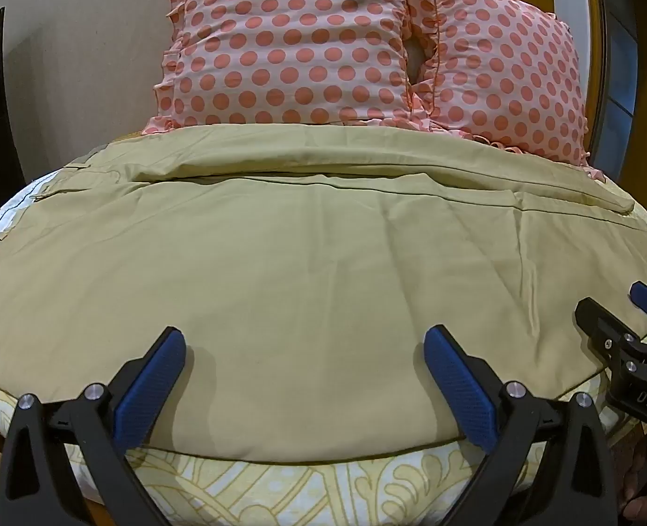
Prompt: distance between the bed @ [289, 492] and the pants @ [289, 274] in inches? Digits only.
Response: 4.1

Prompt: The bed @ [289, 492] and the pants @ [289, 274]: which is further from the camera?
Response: pants

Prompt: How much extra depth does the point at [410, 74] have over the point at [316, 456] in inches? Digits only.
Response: 15.1

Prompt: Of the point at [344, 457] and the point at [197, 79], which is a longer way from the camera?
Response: point at [197, 79]

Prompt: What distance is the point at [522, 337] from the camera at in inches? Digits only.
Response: 4.5

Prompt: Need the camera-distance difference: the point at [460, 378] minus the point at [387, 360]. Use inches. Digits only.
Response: -1.1

